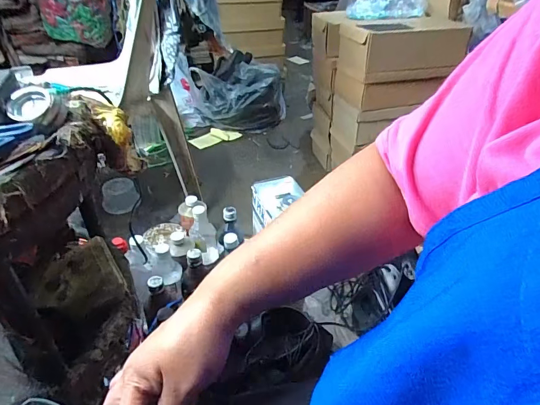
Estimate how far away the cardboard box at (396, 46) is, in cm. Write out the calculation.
Opposite edges: (338, 52), (467, 47)
Real span ~ 37.3 cm
Span in pixels = sqrt((467 - 338)**2 + (52 - 47)**2) = 129 px
Focal length ~ 390 px
Distance from the camera = focal length * real span / span in pixels = 390 * 37.3 / 129 = 112.8 cm
